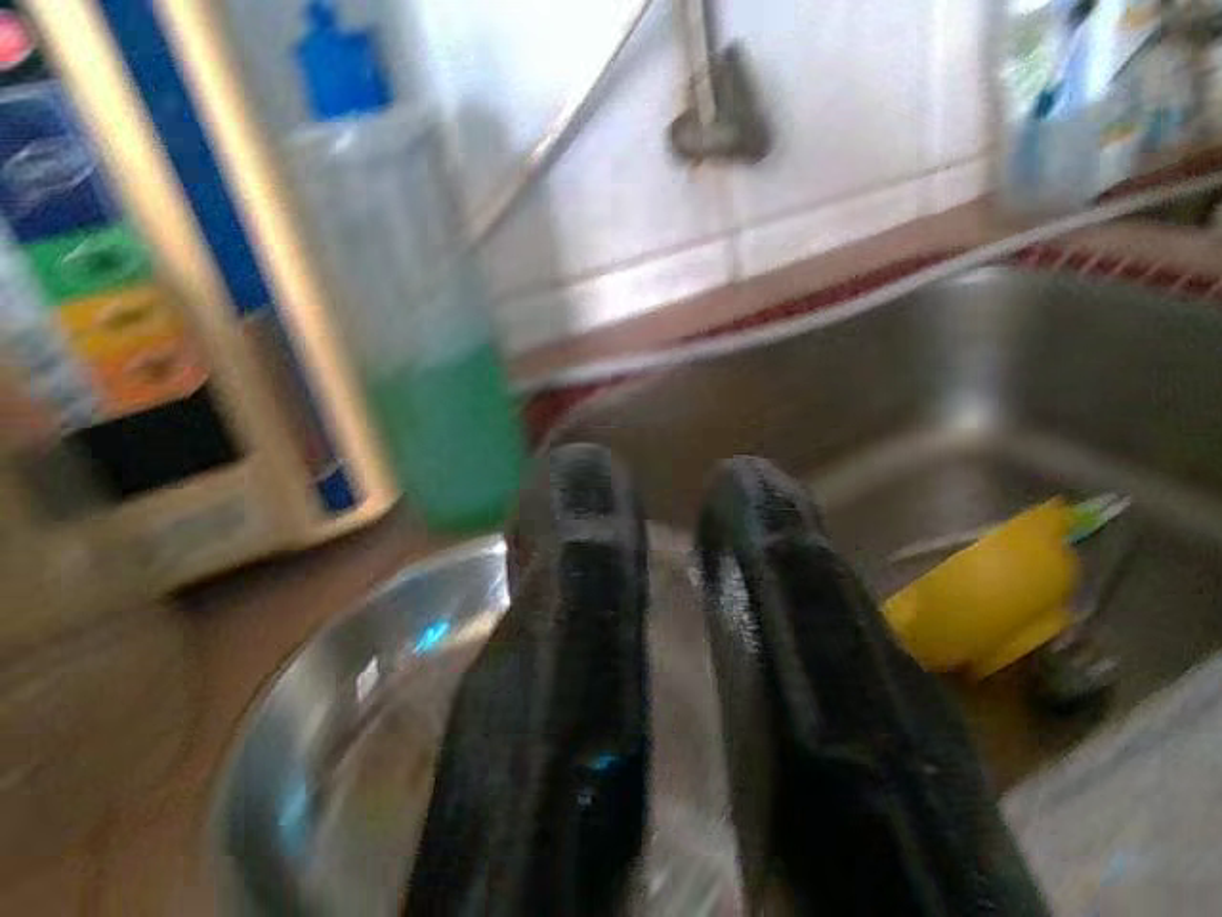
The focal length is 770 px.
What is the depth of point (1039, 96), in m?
0.545
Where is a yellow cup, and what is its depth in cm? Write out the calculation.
Pixel: (990, 602)
Edges: (968, 548), (1032, 649)
Span in the image = √((1032 - 968)² + (649 - 548)²) = 120 px
Actual span ≈ 6.4 cm
Distance = focal length · actual span / span in the image = 770 · 6.4 / 120 = 41.1 cm
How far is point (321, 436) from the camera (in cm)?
30.7
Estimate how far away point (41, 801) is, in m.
0.241
